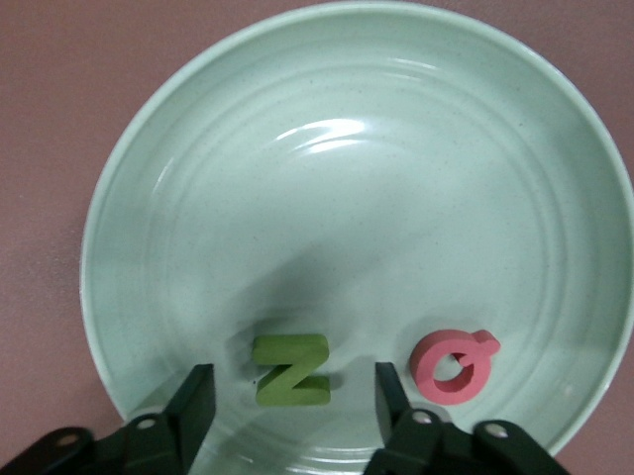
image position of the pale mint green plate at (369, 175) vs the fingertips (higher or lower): higher
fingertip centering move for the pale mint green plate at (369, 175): 30 mm right; 85 mm up
